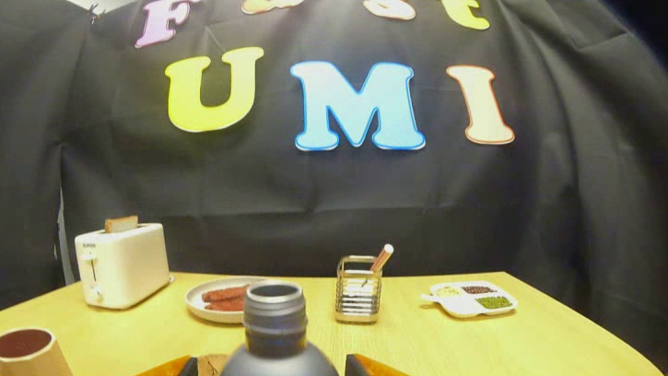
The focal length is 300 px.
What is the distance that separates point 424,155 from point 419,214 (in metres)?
0.164

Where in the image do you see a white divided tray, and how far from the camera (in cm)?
(472, 299), 44.0 cm

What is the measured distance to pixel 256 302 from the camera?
11.4 centimetres

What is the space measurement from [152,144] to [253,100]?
0.346m

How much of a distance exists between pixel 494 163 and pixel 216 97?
778mm

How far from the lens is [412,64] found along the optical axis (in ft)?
2.478

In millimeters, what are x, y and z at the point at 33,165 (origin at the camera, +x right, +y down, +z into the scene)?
(-1046, -173, 682)

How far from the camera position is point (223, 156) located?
0.767 meters

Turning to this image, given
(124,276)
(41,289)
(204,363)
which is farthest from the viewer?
(41,289)

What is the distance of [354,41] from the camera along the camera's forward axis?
0.778m

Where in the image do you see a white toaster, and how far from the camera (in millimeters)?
[123, 264], 454 millimeters

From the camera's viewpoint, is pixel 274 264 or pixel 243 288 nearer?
pixel 243 288

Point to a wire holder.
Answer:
(359,289)

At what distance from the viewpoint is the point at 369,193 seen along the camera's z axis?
0.719 meters

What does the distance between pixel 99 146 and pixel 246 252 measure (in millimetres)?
698

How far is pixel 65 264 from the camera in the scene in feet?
2.551

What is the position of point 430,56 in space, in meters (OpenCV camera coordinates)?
(0.290, -0.438, 0.757)

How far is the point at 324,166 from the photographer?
0.735 m

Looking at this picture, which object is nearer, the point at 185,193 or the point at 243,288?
the point at 243,288

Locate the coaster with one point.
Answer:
[211, 372]

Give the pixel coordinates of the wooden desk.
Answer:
(544, 359)

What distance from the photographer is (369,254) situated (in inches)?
27.76

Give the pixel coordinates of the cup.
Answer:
[32,367]
